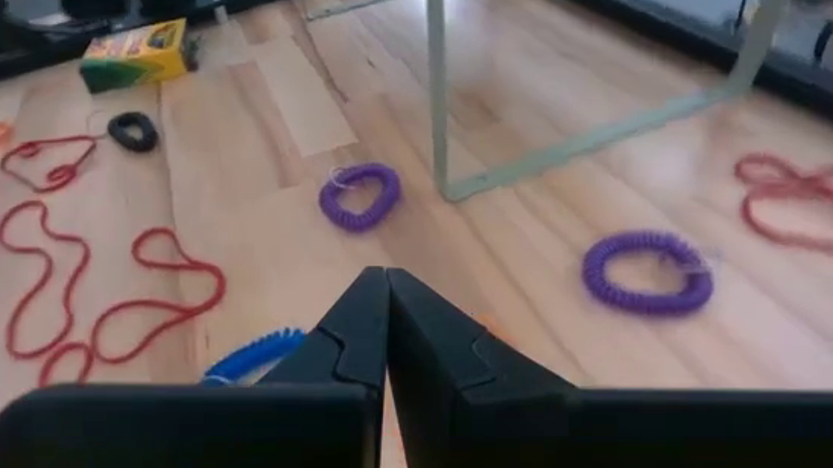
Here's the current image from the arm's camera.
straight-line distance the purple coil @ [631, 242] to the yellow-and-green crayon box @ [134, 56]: 42.9 centimetres
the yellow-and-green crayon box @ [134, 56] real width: 9.8 centimetres
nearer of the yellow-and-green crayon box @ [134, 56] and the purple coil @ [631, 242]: The purple coil
